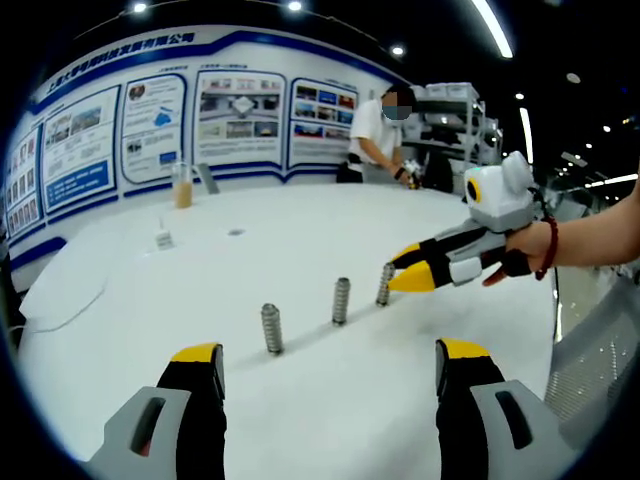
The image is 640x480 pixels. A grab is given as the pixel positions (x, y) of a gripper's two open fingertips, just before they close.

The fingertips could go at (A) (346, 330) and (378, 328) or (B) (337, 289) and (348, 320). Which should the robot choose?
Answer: B

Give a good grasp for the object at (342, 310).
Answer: [[314, 311], [363, 297]]

